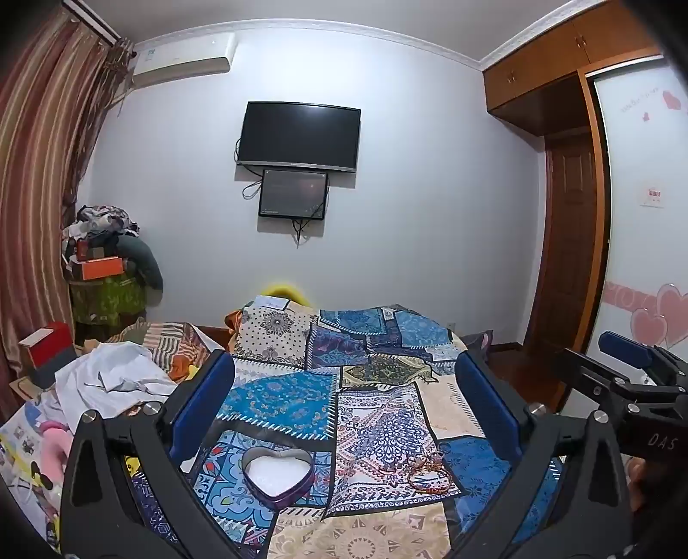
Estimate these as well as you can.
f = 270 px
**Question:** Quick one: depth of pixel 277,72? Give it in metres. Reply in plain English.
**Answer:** Measured from the camera, pixel 277,72 is 1.361 metres away.

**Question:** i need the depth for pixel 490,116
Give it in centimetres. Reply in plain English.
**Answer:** Pixel 490,116 sits 163.6 centimetres from the camera.

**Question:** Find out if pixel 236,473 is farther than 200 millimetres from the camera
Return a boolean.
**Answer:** True

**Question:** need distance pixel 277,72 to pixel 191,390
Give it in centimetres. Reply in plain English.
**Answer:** The real-world distance between pixel 277,72 and pixel 191,390 is approximately 196.8 centimetres.

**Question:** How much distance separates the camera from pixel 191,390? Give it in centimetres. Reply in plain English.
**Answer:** Measured from the camera, pixel 191,390 is 7.9 centimetres away.

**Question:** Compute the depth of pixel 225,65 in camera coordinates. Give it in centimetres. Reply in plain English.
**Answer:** The estimated depth of pixel 225,65 from the camera is 123.2 centimetres.

